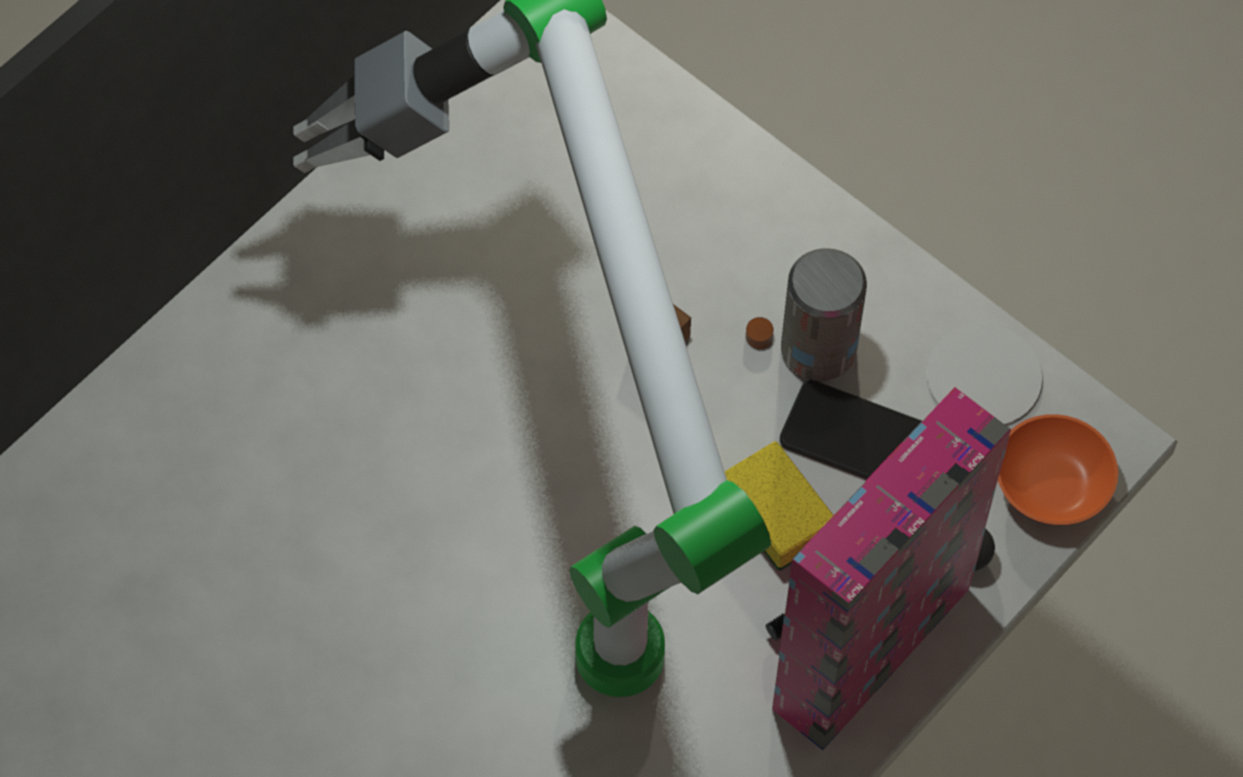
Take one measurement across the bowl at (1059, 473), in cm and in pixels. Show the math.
Actual span ≈ 9.5 cm
Edges: (1046, 523), (1074, 418)
Span in pixels = √((1074 − 1046)² + (523 − 418)²) = 109 px
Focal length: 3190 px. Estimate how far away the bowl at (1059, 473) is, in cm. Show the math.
Distance = focal length × actual span / span in pixels = 3190 × 9.5 / 109 = 278.0 cm
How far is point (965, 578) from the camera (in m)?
2.60
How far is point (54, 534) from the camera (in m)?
2.66
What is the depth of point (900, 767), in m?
3.34
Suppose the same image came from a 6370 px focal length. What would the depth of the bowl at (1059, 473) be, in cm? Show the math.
Distance = focal length × actual span / span in pixels = 6370 × 9.5 / 109 = 555.2 cm
